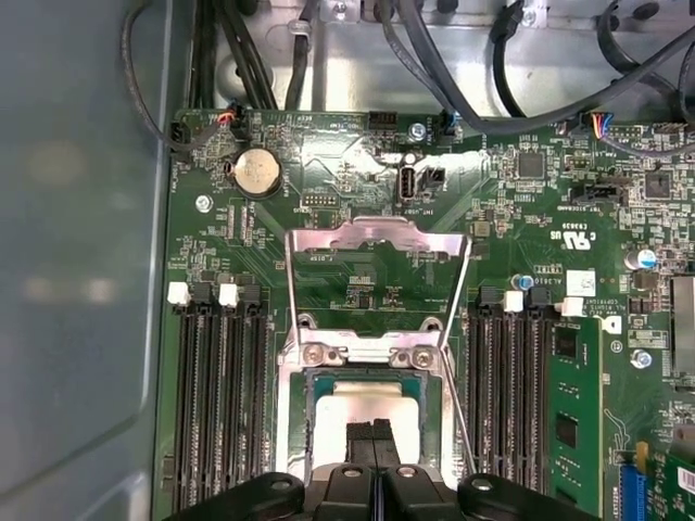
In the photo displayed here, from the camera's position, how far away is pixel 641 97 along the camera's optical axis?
0.683ft

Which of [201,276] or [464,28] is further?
[464,28]

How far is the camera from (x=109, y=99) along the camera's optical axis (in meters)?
0.15

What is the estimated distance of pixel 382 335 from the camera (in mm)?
182

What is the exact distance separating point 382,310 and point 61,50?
0.472 ft

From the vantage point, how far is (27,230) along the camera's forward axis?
0.11 metres

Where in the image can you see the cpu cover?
[375,232]

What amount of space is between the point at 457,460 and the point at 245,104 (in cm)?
19.1

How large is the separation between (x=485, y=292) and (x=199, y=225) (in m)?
0.13

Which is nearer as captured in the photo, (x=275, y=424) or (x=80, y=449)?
(x=80, y=449)

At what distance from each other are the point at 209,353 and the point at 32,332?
79mm

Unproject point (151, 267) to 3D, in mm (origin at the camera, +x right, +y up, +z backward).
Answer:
(-82, -1, -182)

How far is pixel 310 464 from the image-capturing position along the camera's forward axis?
0.18 meters

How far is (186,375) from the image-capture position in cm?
18.4

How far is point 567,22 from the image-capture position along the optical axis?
21.4 centimetres

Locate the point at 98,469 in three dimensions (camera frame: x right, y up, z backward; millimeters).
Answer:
(-85, -70, -146)

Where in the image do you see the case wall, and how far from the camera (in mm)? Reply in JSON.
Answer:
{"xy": [76, 271], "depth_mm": 132}

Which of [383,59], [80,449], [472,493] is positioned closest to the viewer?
[472,493]

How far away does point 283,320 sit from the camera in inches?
7.41
